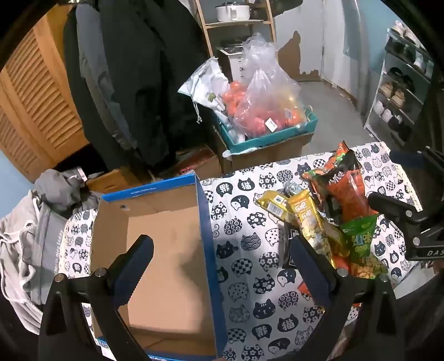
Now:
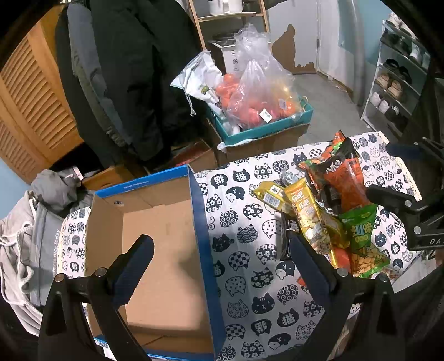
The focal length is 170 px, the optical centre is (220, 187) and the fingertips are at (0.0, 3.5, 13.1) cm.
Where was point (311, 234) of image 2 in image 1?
[313, 243]
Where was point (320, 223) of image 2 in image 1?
[322, 233]
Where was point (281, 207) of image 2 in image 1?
[284, 216]
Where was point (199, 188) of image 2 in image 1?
[205, 196]
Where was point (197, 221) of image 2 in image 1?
[203, 229]
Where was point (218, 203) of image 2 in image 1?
[223, 211]
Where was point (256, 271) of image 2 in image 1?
[258, 278]
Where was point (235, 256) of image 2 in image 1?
[239, 263]
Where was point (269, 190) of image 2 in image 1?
[273, 199]
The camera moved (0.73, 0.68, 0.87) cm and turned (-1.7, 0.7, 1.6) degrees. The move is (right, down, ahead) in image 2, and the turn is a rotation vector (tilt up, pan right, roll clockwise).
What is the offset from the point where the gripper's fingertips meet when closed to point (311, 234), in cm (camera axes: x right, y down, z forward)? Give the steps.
In image 1: (313, 243)
Lens distortion: too large to triangulate
Estimated depth ≈ 24.1 cm
Right of the camera ≈ 14.7 cm
Down from the camera ≈ 7.7 cm
Offset = (right, down, depth) - fingertips = (14.7, 7.7, 24.1) - (0.0, 3.5, 13.1) = (14.7, 4.2, 11.0) cm
If I closed now, would that point be between the fingertips? no
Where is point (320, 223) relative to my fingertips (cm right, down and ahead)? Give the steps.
In image 1: (322, 233)
Lens distortion: too large to triangulate
Estimated depth ≈ 23.7 cm
Right of the camera ≈ 16.1 cm
Down from the camera ≈ 5.8 cm
Offset = (right, down, depth) - fingertips = (16.1, 5.8, 23.7) - (0.0, 3.5, 13.1) = (16.1, 2.3, 10.6) cm
If I closed now, would that point be between the fingertips? no
